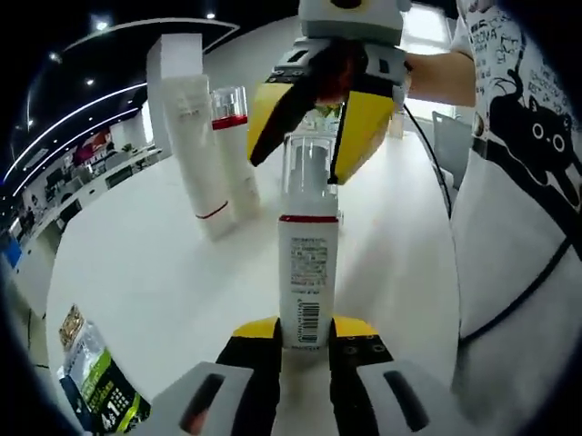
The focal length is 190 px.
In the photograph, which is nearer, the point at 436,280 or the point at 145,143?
the point at 436,280

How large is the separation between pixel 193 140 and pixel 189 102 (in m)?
0.040

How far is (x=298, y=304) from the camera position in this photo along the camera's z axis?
92 mm

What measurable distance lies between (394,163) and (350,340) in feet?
1.517

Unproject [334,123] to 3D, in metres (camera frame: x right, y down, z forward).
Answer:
(0.183, -0.553, 0.883)

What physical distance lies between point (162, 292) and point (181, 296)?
27mm

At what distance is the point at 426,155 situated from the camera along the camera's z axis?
529mm

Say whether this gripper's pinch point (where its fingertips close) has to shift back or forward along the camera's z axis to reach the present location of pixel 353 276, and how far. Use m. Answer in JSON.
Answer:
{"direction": "forward", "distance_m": 0.034}

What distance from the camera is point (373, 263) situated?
16.8cm

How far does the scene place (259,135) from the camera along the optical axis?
77mm

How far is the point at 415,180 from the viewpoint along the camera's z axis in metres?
0.335

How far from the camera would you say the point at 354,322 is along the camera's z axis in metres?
0.093

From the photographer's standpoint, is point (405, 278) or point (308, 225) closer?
point (308, 225)

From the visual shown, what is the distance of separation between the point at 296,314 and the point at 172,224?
249 millimetres

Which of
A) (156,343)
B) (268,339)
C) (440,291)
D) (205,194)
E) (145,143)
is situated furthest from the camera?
(145,143)

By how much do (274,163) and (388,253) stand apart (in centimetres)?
35.7

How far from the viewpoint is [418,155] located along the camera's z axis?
51.4cm

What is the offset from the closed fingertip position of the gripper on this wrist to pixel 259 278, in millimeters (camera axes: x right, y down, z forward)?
(-32, -7, 38)

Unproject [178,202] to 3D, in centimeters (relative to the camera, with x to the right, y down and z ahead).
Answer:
(-22.9, -5.1, 31.0)

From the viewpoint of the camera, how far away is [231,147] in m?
0.191

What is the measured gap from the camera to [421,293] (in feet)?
0.436

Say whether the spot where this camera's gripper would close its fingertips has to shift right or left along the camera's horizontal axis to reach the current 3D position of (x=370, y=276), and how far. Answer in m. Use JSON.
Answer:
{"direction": "right", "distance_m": 0.065}

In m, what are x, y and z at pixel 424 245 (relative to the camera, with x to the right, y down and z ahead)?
(0.139, 0.019, 0.180)

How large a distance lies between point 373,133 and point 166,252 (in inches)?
9.45

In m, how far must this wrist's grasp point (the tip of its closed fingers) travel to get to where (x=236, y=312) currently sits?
0.049

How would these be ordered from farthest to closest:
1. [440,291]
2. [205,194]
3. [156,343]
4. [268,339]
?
[205,194], [440,291], [156,343], [268,339]

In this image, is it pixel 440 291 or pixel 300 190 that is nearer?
pixel 300 190
